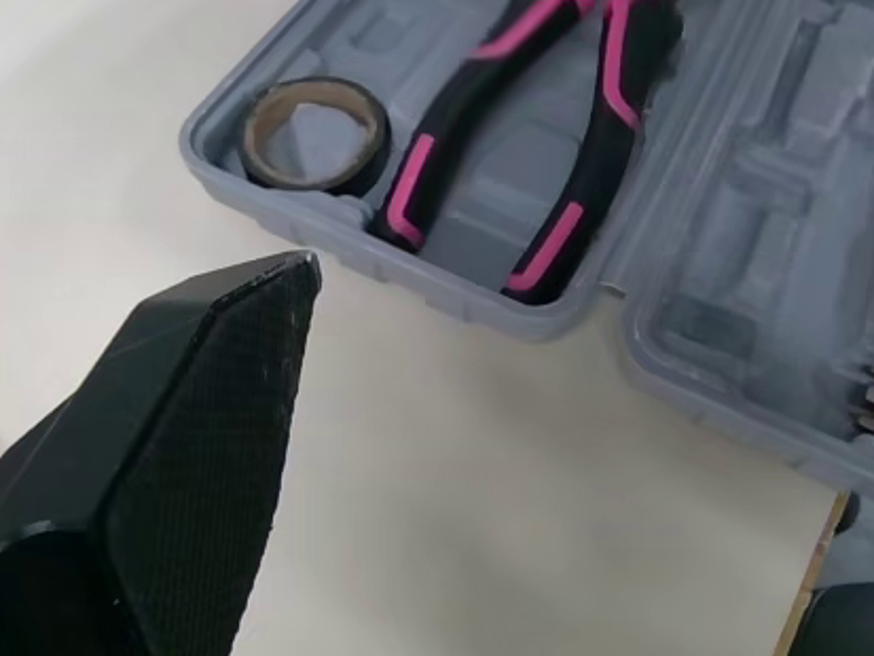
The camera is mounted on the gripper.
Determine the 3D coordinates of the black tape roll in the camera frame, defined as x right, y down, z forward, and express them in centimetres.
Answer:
(-5.8, -3.6, 24.5)
